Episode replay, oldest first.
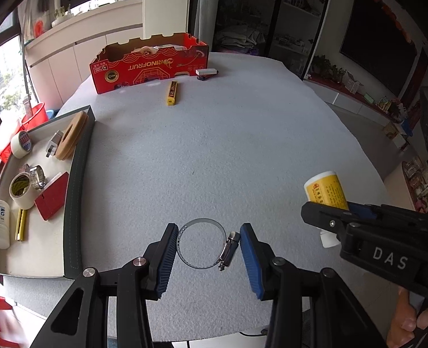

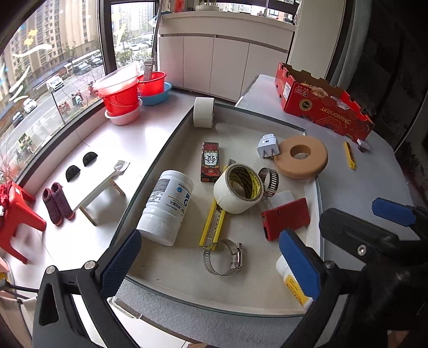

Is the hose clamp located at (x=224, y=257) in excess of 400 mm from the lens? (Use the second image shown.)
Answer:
no
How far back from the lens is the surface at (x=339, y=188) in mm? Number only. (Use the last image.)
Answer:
228
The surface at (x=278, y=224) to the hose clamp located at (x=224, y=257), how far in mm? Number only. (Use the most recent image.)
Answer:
69
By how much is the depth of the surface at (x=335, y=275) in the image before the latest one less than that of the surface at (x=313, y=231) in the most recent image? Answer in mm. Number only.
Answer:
107
